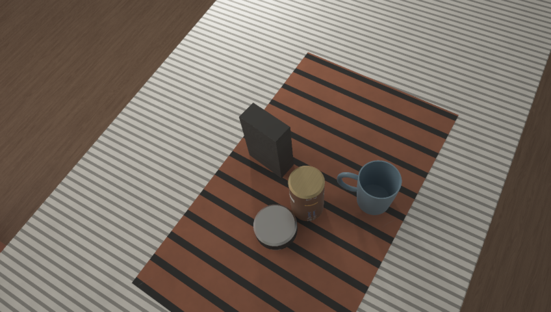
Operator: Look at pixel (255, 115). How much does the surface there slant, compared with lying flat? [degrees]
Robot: 0
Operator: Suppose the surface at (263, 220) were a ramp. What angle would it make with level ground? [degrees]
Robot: 0
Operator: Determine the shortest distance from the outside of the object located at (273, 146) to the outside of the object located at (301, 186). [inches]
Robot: 2.0
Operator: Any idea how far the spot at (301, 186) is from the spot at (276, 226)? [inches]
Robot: 4.3
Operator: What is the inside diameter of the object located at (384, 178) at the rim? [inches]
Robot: 2.9
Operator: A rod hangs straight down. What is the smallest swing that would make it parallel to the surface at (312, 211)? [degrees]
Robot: 0
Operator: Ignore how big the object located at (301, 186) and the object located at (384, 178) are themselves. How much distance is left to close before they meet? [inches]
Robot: 1.4
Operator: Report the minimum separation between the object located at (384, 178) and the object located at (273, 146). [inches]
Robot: 4.1
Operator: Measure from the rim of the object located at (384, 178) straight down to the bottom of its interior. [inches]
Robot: 3.6
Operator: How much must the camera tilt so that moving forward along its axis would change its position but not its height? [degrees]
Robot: 61
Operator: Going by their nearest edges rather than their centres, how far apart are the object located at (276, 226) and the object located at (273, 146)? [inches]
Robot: 2.8
